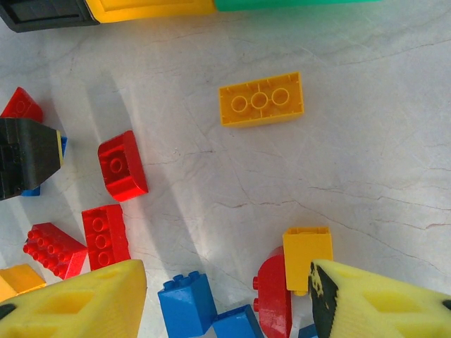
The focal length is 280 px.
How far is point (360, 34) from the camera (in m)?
0.21
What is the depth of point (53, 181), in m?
0.31
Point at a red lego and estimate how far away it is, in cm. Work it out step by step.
Pixel: (122, 172)
Endpoints: (114, 138), (129, 198)
Apparent size = sqrt((129 - 114)^2 + (198 - 138)^2) = 62 px
True size ≈ 5.9 cm
Distance from the camera = focal length * true size / apparent size = 280 * 5.9 / 62 = 26.6 cm
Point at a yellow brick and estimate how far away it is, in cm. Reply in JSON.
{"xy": [19, 279], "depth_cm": 29.5}
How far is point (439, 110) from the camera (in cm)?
19.0
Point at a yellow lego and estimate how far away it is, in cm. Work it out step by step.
Pixel: (270, 100)
Endpoints: (220, 107), (302, 95)
Apparent size = sqrt((302 - 220)^2 + (107 - 95)^2) = 83 px
True size ≈ 6.3 cm
Distance from the camera = focal length * true size / apparent size = 280 * 6.3 / 83 = 21.3 cm
